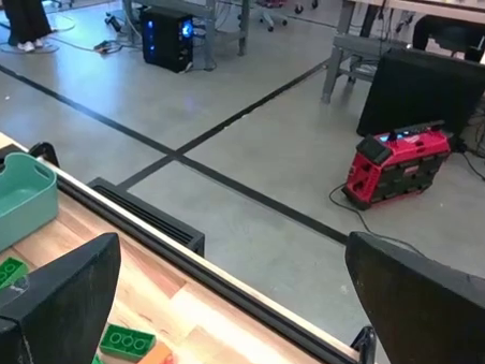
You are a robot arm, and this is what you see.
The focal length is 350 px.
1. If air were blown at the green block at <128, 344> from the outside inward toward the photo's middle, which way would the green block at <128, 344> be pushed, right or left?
right
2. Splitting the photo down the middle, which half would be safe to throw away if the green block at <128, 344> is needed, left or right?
right
